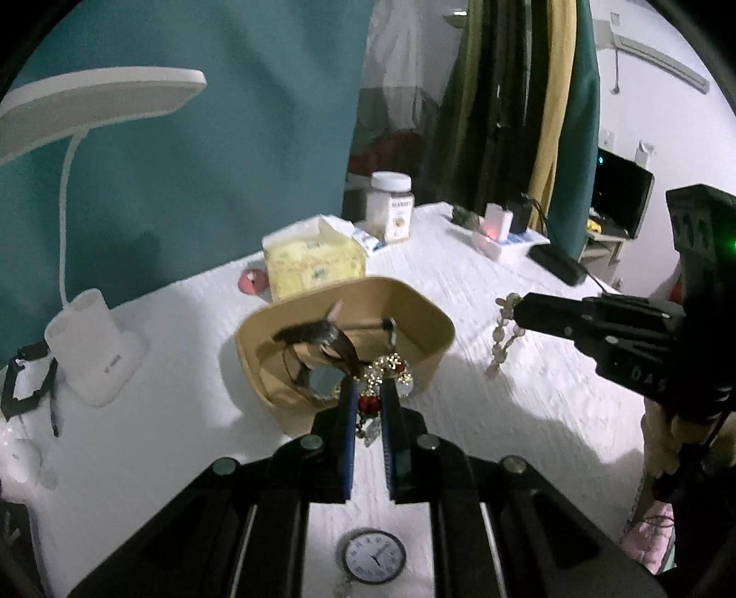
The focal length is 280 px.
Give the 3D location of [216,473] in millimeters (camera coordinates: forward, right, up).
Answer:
(61, -41, -44)

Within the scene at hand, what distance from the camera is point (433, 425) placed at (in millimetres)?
215

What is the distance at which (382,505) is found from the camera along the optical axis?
16.1 centimetres

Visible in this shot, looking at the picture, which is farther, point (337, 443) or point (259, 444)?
point (259, 444)

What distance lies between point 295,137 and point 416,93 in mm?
1147

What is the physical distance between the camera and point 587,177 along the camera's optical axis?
0.71m

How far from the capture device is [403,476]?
0.07 meters

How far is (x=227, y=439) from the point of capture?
188mm

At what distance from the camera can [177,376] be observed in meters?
0.23

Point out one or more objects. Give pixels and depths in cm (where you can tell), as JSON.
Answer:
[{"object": "pale beaded bracelet", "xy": [500, 334]}, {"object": "gold-and-red necklace", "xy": [374, 391]}, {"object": "pocket watch", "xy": [370, 557]}, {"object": "tan box", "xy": [414, 318], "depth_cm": 27.3}]

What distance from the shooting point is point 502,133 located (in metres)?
0.82

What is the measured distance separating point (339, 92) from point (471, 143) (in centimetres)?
96.6

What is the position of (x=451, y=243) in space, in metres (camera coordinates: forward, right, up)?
(0.494, 0.160, 0.129)

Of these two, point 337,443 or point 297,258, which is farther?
point 297,258

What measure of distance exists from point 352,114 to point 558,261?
427 mm

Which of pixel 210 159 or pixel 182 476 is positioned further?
pixel 210 159

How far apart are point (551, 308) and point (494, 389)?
0.418 feet

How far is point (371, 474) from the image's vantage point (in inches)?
7.08
